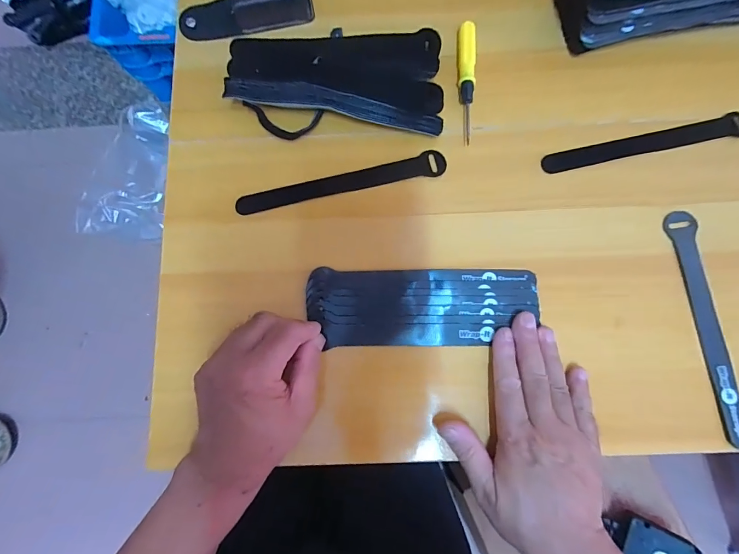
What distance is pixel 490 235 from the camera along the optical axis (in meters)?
0.340

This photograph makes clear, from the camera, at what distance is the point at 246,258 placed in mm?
341

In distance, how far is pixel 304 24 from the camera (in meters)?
0.374

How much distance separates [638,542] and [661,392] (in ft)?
1.057

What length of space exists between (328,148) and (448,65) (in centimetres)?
14.3

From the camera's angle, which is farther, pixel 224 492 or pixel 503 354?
pixel 503 354

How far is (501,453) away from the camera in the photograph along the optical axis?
281mm

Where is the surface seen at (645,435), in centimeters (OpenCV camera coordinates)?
(23.1, 13.2, 30.7)

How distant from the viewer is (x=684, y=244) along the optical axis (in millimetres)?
327

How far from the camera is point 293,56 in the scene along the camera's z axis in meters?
0.347

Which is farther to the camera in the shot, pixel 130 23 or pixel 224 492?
pixel 130 23

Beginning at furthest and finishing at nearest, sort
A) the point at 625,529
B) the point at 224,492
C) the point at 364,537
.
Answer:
the point at 625,529
the point at 364,537
the point at 224,492

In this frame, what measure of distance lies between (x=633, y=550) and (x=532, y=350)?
0.409m

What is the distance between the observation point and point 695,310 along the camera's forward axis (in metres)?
0.316

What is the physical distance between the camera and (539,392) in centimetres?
28.8

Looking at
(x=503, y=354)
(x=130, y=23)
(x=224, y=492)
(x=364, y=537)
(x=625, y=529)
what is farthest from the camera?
(x=130, y=23)

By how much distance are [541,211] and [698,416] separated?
215 millimetres

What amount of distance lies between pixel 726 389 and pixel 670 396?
4.2cm

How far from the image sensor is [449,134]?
0.350 metres

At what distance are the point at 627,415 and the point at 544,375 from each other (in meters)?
0.089

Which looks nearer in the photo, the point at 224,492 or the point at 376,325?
the point at 224,492

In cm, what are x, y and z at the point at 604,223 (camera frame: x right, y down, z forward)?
(21.4, -4.9, 33.6)

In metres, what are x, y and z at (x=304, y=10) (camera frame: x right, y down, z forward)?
(-0.066, -0.269, 0.371)
